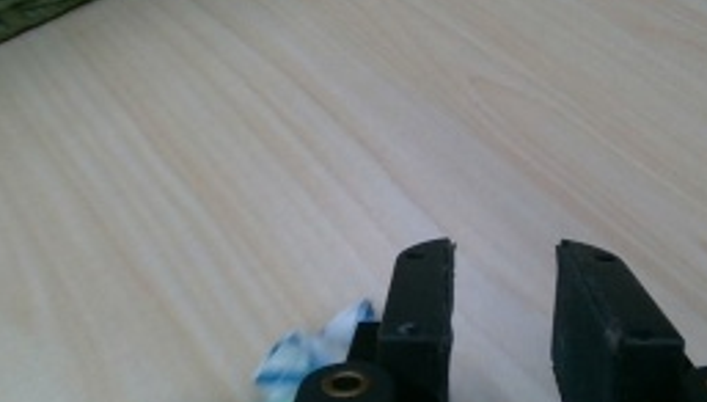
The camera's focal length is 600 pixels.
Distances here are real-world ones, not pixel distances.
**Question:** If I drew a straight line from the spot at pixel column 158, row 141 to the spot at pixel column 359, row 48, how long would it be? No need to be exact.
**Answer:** 8 centimeters

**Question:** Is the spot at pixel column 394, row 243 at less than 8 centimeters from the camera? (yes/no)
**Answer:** no

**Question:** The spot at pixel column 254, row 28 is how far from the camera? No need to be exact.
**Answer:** 25 centimeters

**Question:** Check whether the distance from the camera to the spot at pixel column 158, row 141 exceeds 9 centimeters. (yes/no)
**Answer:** yes

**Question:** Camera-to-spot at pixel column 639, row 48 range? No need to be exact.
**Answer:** 22 centimeters

